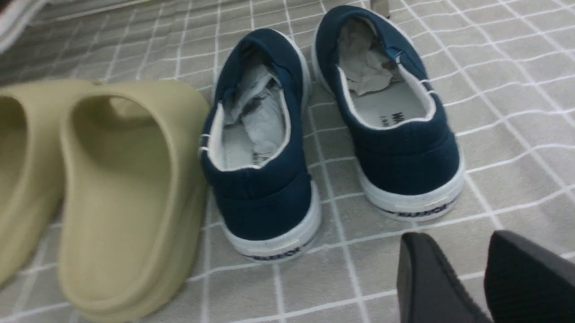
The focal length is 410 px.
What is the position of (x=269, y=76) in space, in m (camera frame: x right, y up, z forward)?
(-0.015, 0.073, 0.336)

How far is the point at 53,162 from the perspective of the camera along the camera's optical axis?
14.34 inches

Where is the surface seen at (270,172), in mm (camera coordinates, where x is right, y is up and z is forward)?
(-11, -5, 241)

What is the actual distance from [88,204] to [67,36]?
52.1cm

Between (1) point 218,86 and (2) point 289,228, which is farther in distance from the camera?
(1) point 218,86

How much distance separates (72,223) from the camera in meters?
0.303

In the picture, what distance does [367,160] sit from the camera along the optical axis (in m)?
0.268

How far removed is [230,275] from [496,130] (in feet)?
0.764

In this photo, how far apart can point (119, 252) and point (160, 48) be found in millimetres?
368

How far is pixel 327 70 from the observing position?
332mm

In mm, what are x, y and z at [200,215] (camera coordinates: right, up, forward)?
(-69, -41, 322)

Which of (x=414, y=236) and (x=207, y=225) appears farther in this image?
(x=207, y=225)

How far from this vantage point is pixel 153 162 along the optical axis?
0.365 metres

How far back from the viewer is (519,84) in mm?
357

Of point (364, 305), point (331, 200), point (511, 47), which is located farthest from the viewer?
point (511, 47)

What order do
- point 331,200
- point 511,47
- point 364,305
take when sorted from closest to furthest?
point 364,305 → point 331,200 → point 511,47

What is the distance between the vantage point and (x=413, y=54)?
30.4 centimetres

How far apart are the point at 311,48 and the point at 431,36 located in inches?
5.15

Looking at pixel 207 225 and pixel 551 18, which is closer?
pixel 207 225

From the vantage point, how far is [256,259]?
0.939ft

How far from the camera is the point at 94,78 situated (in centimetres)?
55.9

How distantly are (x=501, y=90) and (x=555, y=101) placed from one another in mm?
42

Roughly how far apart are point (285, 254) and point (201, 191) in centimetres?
9.8
